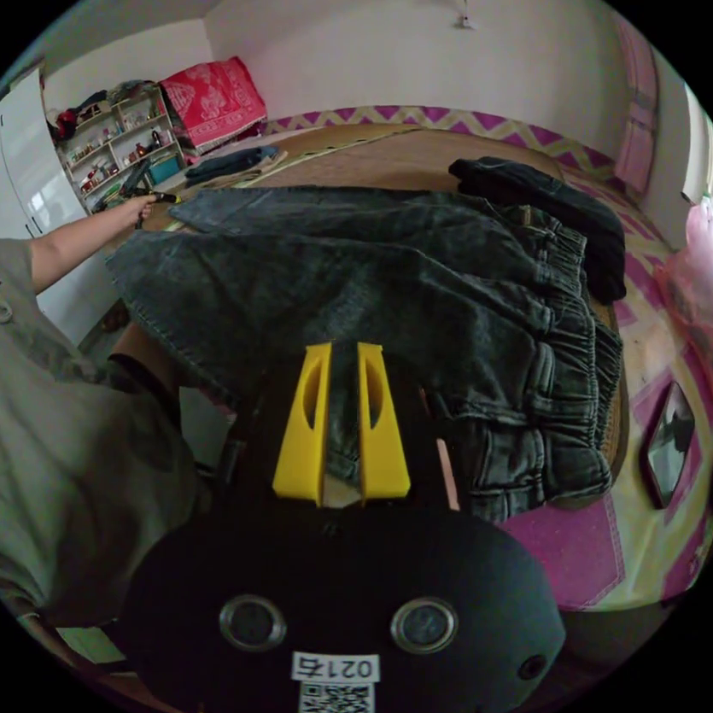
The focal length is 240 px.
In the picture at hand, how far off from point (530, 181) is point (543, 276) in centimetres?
32.8

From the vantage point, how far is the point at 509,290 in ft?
0.908

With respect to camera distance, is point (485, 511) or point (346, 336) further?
point (346, 336)

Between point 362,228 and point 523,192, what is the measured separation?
15.56 inches

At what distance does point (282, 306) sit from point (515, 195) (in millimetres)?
572

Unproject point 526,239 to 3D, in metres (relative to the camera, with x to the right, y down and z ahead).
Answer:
(0.323, -0.214, 0.355)

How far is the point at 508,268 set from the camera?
318 millimetres

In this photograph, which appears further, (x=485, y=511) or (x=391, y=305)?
(x=391, y=305)

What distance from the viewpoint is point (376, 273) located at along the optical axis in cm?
31.5

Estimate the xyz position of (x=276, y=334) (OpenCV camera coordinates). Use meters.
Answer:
(-0.108, -0.029, 0.311)

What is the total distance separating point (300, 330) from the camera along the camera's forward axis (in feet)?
0.994

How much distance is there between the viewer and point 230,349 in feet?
1.042

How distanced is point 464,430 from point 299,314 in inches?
9.72

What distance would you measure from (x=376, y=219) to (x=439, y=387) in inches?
14.88

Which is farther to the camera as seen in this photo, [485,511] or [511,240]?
[511,240]

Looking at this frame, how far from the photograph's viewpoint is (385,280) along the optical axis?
0.309 metres

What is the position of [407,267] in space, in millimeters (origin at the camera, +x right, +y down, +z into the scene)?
(68, -116, 300)

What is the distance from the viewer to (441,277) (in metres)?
0.286

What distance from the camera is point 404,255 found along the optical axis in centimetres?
30.4

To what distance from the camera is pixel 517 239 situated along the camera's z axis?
0.360m

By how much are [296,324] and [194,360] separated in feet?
0.569
